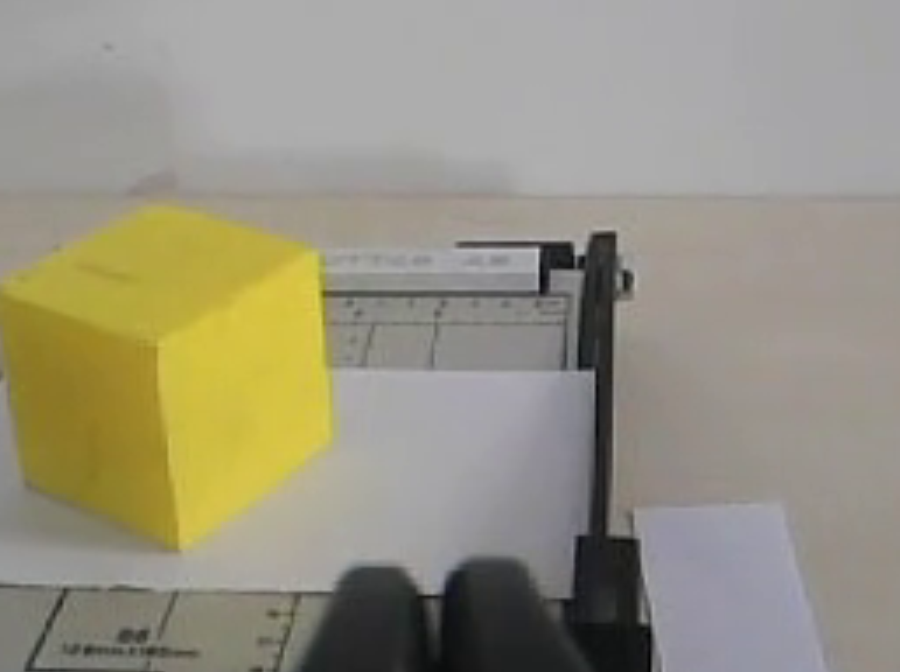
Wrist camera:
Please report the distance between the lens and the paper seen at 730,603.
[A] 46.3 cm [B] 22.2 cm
[A]
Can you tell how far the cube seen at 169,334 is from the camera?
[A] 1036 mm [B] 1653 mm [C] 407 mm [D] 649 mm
[C]
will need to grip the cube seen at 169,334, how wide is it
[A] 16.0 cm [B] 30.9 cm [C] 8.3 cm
[C]
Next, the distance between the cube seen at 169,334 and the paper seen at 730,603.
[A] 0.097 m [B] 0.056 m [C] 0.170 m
[C]
